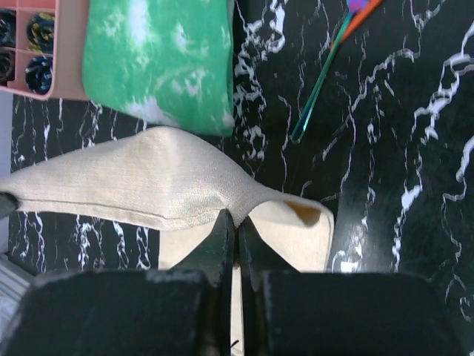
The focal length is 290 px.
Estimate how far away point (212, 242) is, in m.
0.10
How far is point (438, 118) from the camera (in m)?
0.29
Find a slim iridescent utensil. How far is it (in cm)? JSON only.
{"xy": [300, 127], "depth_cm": 34.8}
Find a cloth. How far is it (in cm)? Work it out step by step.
Position in the image: (38, 72)
Endpoints: (38, 56), (38, 93)
Size in the image = 93 − 56 = 37 px
Actual size ≈ 5.6 cm
Depth = focal length × actual size ÷ size in the image = 290 × 5.6 ÷ 37 = 43.9 cm
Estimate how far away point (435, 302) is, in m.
0.03
